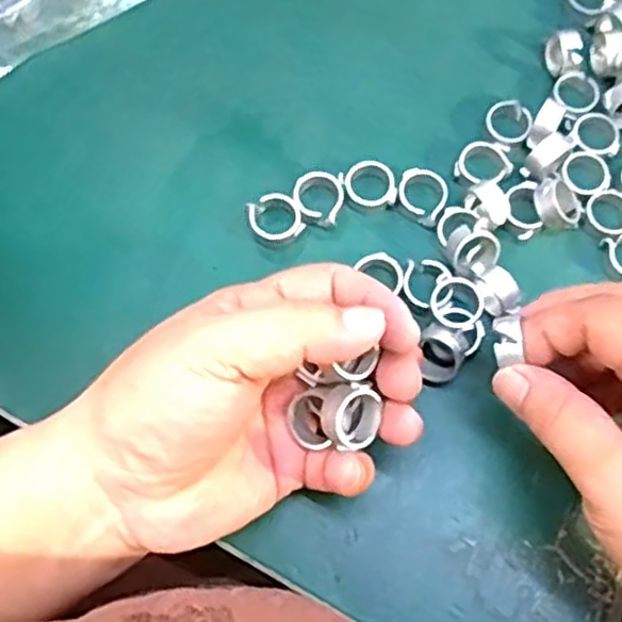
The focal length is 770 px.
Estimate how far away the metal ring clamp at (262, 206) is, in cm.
32.0
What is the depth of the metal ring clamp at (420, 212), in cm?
32.7
